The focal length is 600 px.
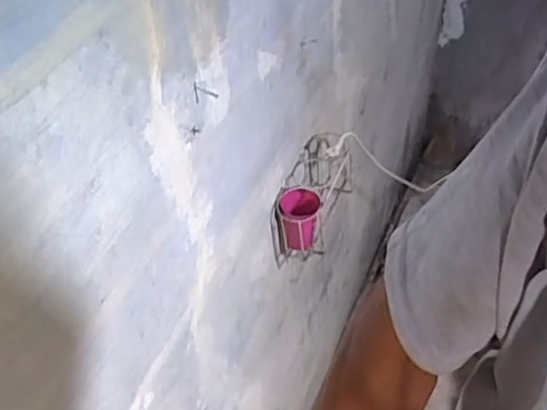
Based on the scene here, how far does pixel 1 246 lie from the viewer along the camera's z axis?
498 millimetres

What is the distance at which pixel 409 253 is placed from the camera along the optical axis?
39.3cm

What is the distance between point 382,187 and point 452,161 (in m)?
0.699

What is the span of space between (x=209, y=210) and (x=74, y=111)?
349 millimetres

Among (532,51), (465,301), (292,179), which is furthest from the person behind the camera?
(532,51)

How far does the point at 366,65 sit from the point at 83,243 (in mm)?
1043

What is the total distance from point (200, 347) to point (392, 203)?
155.9 centimetres

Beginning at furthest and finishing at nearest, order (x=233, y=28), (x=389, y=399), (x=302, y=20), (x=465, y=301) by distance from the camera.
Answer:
(x=302, y=20) > (x=233, y=28) > (x=389, y=399) > (x=465, y=301)

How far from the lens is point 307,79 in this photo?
1.121 metres

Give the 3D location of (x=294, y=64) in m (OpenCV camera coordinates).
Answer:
(0.037, -0.246, 1.056)

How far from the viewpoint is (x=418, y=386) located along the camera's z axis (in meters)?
0.405

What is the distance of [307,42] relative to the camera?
104.6 cm

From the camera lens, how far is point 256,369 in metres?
1.280

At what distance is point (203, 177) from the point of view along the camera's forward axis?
832mm

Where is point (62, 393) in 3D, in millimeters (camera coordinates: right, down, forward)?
(-225, 201, 632)

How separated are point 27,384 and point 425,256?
414 millimetres

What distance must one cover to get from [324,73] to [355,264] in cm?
99.2

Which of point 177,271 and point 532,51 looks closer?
point 177,271

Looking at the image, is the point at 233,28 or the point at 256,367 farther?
the point at 256,367

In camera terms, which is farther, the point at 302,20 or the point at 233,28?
the point at 302,20

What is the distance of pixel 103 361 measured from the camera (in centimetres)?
69.6

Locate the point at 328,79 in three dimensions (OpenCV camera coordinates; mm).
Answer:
(110, -253, 1216)

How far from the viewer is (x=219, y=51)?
0.776 meters
